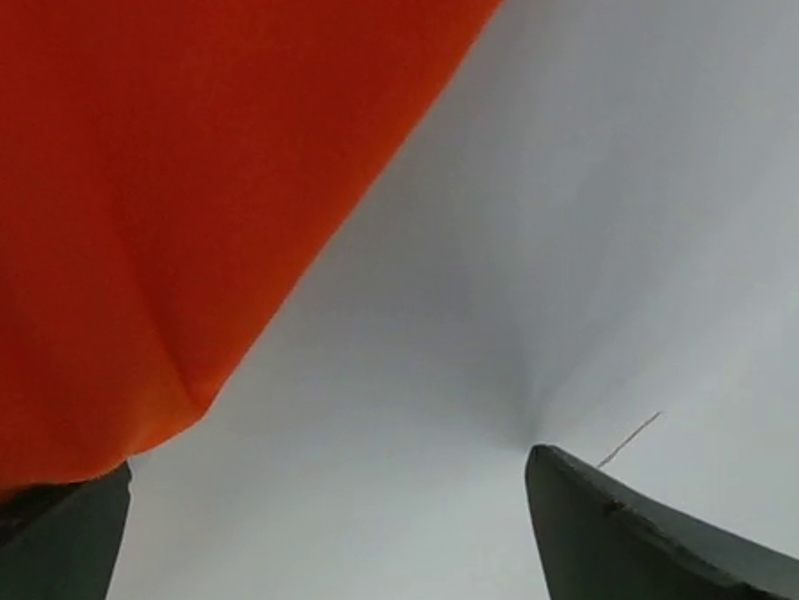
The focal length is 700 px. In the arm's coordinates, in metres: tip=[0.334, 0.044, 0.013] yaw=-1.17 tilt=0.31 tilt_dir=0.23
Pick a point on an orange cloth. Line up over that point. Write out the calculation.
Orange cloth: at (54, 171)
Going straight down, the gripper lands at: (322, 452)
Error right in the picture ~ -0.038 m
Error up in the picture ~ 0.068 m
Picture right, in the arm's axes = (cos(yaw), sin(yaw)) = (cos(-1.17), sin(-1.17)) = (0.390, -0.921)
Picture up, in the arm's axes = (-sin(yaw), cos(yaw)) = (0.921, 0.390)
Move = error right * picture right + error up * picture up = -0.038 * (0.390, -0.921) + 0.068 * (0.921, 0.390) = (0.048, 0.062) m
Goal = tip + move = (0.334, 0.044) + (0.048, 0.062) = (0.382, 0.106) m
Length of the move = sqrt(0.048**2 + 0.062**2) = 0.078 m
Lined up before the move (within 0.02 m)? 0.078 >= 0.02, so no
